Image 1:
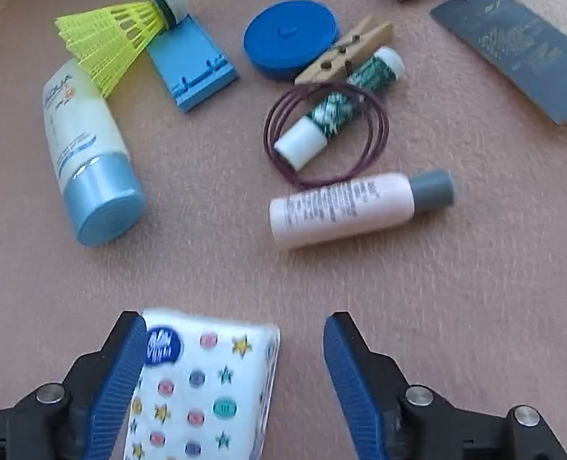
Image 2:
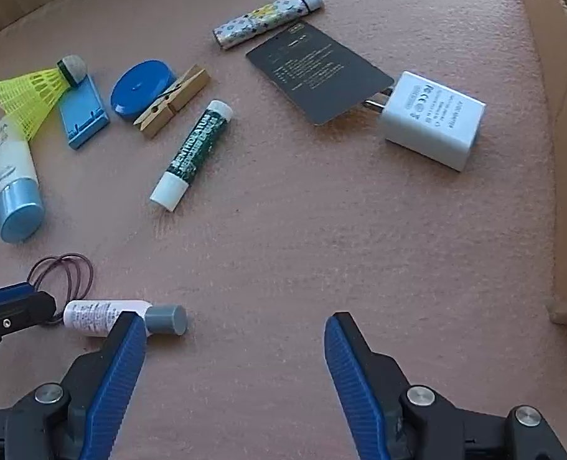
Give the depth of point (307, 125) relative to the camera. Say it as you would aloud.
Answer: Twenty-one centimetres.
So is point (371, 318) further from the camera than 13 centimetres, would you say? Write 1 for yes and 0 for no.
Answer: 1
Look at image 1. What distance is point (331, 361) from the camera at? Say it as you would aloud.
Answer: Eleven centimetres.
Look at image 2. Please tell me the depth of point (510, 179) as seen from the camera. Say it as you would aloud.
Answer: Seventeen centimetres.
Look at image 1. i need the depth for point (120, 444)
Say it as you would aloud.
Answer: Sixteen centimetres.
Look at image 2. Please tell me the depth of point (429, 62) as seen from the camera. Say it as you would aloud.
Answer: Twenty centimetres.
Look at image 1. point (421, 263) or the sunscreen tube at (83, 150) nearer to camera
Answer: Point (421, 263).
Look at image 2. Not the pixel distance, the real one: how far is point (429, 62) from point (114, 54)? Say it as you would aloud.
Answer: Twenty-five centimetres.
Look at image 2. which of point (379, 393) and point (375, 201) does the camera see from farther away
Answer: Point (375, 201).
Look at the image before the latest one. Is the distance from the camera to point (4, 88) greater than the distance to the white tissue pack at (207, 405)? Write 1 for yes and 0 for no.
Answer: 1
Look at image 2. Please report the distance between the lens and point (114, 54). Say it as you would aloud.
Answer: Twenty-nine centimetres.
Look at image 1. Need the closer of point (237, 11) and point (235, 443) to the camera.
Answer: Point (235, 443).
